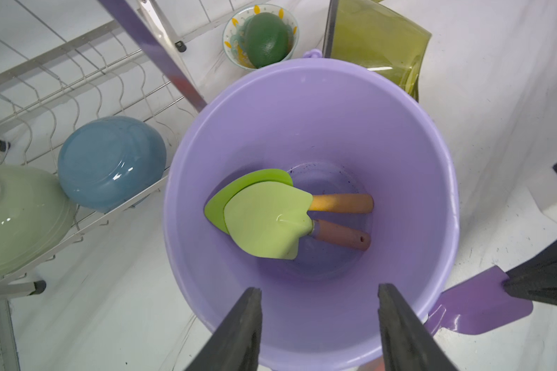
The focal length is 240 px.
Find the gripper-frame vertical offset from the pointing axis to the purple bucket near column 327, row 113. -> Up 19 mm
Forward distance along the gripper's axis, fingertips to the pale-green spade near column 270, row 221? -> About 124 mm
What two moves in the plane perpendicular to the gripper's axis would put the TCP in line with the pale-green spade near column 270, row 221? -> Left 42 mm, then down 69 mm
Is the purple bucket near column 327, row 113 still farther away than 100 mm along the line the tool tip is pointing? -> Yes
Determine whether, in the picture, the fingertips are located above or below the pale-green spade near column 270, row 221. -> Below
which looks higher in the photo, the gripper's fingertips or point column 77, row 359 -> The gripper's fingertips
